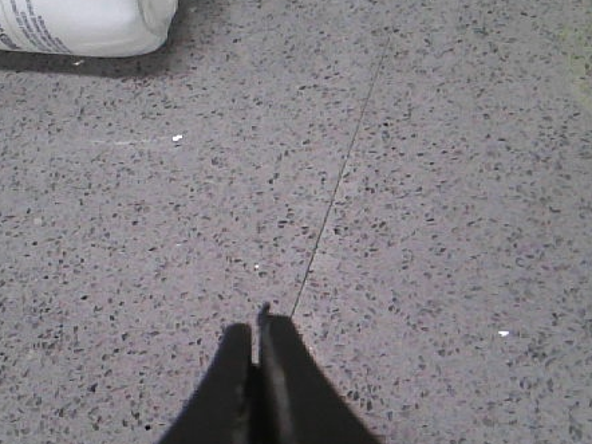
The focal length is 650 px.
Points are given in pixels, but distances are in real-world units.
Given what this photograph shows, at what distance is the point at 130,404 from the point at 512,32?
232 mm

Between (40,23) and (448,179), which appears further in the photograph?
(40,23)

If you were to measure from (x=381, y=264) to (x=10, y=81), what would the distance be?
21.3 cm

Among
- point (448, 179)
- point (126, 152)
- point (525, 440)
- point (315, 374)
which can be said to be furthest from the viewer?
point (126, 152)

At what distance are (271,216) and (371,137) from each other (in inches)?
2.26

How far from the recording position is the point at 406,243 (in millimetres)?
249

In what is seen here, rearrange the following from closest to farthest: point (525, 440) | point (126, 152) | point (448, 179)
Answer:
point (525, 440), point (448, 179), point (126, 152)

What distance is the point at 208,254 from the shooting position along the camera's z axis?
25.4 centimetres

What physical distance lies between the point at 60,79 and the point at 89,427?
180mm

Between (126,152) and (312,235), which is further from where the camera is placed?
(126,152)

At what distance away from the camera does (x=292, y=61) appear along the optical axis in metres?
0.312

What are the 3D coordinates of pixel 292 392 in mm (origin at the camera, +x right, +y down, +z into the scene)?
(-1, 23, 89)

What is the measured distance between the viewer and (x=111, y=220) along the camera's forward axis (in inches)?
10.51

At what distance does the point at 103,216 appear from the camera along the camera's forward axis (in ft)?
0.881

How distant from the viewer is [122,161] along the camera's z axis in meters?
0.286

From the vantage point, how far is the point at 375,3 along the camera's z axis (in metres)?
0.331

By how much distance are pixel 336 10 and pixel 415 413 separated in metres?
0.206

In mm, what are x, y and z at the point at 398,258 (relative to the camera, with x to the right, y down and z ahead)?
(38, 13, 245)

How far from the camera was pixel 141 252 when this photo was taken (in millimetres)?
256

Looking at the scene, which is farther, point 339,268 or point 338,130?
point 338,130

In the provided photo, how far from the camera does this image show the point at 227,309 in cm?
23.9

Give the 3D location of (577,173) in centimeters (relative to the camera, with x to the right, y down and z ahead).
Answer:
(10.8, -1.9, 26.0)

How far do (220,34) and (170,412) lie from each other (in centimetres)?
19.4
